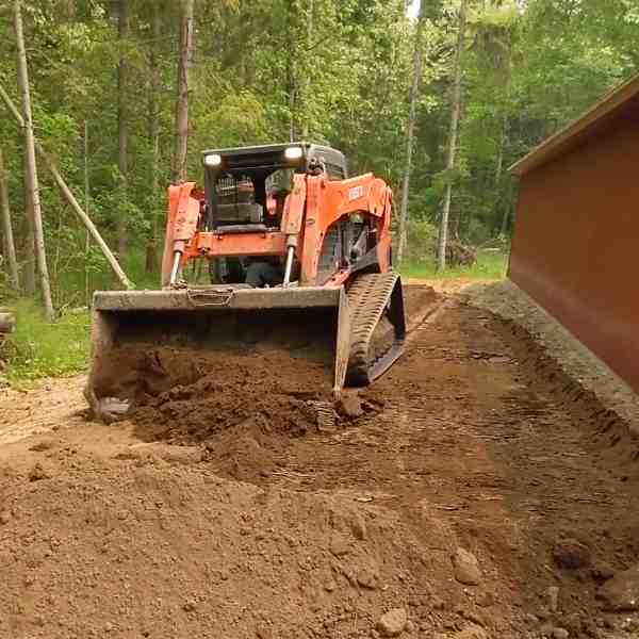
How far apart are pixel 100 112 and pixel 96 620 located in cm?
1619

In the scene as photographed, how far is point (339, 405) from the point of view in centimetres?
524

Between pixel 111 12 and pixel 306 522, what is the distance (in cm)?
1637

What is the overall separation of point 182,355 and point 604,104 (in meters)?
5.14

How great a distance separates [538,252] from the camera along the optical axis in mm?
11828

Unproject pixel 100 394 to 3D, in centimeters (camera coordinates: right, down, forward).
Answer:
(-177, 61, 539)

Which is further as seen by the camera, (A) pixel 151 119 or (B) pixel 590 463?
(A) pixel 151 119

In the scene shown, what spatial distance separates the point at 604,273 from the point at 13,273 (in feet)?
32.3

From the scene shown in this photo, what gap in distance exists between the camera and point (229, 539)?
3.35 metres

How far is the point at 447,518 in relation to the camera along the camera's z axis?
3.64m

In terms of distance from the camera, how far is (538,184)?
12.7 meters

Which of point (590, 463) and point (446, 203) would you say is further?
point (446, 203)

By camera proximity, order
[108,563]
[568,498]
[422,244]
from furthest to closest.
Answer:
[422,244] > [568,498] > [108,563]

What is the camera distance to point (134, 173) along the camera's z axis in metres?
18.0

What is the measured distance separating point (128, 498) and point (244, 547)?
74 centimetres

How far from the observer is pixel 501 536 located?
11.4 ft

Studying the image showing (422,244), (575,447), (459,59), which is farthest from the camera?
(422,244)

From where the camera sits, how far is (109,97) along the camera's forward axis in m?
16.3

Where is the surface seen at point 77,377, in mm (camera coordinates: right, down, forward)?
(-2772, 664, 7637)

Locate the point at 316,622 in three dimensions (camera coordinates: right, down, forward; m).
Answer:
(-0.01, 1.31, 2.89)

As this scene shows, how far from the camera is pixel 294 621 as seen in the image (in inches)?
114

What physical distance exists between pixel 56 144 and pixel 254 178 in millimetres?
7353

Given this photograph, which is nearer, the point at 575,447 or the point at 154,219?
the point at 575,447
